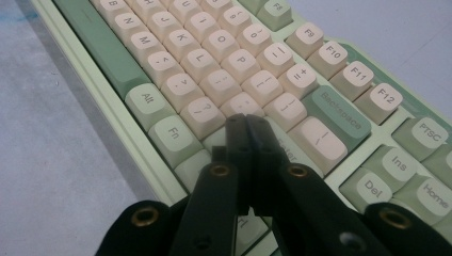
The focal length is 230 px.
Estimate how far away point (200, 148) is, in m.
0.11
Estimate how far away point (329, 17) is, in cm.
21.7
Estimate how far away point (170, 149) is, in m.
0.10
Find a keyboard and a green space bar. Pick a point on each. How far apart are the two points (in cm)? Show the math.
Keyboard: pixel (182, 63), depth: about 13.1 cm
Green space bar: pixel (125, 74), depth: about 12.0 cm
Offset across the image: about 2.9 cm
Depth offset = 13.1 - 12.0 = 1.1 cm
Total distance = sqrt(offset across the image^2 + depth offset^2) = sqrt(2.9^2 + 1.1^2) = 3.1 cm
